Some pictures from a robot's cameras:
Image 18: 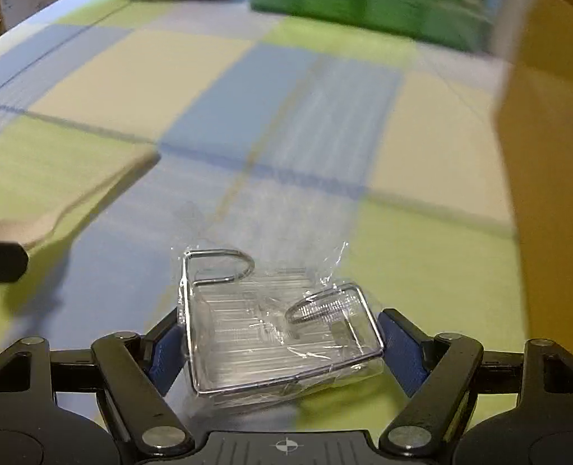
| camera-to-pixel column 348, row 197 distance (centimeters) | 24.3 |
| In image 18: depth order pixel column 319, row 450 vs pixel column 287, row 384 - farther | pixel column 287, row 384 |
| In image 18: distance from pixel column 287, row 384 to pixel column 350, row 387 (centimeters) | 5.5 |
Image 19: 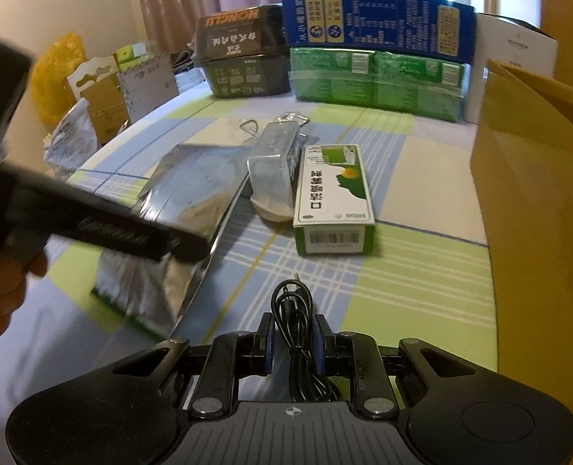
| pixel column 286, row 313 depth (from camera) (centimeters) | 14.6 |
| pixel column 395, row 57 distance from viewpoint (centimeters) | 33.5 |
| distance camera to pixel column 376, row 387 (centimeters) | 6.1 |
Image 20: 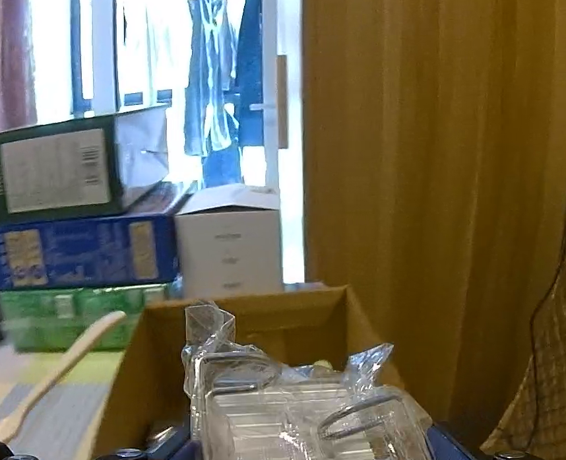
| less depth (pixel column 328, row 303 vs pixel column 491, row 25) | pixel column 328, row 303 |
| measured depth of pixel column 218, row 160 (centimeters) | 225.4 |
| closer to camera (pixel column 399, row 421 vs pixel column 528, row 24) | pixel column 399, row 421 |
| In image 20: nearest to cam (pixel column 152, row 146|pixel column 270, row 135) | pixel column 152, row 146 |
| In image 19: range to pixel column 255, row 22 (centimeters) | 38.8 |
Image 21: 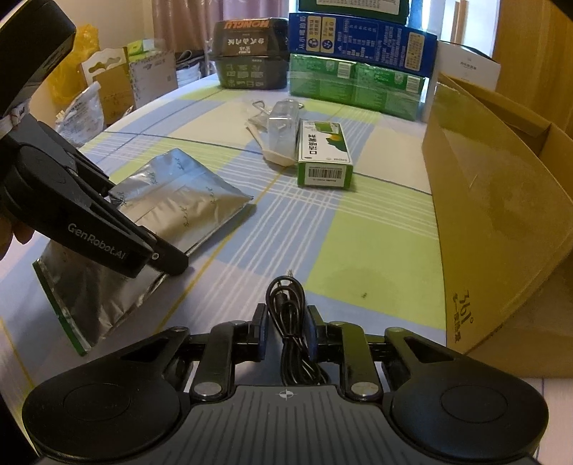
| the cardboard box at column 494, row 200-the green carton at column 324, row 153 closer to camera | cardboard box |
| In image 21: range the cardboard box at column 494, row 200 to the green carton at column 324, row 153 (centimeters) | 17.7 |
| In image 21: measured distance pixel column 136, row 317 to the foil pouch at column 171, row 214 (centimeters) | 7.8 |
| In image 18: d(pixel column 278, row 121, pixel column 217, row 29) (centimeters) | 18.4 |
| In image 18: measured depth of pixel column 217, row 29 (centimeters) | 39.8 |
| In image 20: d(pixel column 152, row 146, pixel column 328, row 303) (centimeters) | 38.2 |
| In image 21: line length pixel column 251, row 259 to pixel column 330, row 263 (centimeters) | 6.0 |
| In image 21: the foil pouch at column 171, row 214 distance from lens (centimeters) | 17.7 |
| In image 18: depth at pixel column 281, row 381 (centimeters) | 12.1 |
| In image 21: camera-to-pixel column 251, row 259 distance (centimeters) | 20.5 |
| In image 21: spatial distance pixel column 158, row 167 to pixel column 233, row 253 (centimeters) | 9.3 |
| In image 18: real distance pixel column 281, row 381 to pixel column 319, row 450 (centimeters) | 6.6 |
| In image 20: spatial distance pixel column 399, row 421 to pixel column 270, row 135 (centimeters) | 160.2 |
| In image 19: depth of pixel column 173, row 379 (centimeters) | 6.9 |
